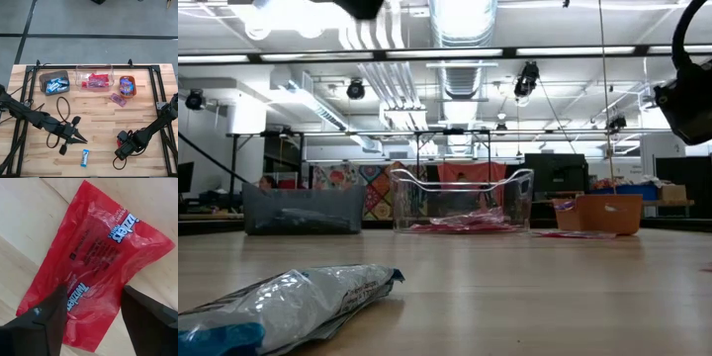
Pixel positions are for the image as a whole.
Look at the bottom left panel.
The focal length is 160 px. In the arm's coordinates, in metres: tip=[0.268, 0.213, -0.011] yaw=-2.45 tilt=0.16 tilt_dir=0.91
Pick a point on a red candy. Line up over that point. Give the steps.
Red candy: at (97, 267)
Where the gripper would land: (97, 293)
Offset right in the image ≈ 0.000 m
Offset up in the image ≈ 0.025 m
Image right, in the arm's axes = (cos(yaw), sin(yaw)) = (cos(-2.45), sin(-2.45)) = (-0.770, -0.638)
Image up, in the arm's axes = (-sin(yaw), cos(yaw)) = (0.638, -0.770)
Move = offset right × image right + offset up × image up = 0.000 × (-0.770, -0.638) + 0.025 × (0.638, -0.770) = (0.016, -0.019) m
New position = tip + move = (0.268, 0.213) + (0.016, -0.019) = (0.284, 0.194) m
Distance to move = √(0.016² + (-0.019)²) = 0.025 m
Lined up before moving (within 0.02 m)? 0.025 ≥ 0.02, so no
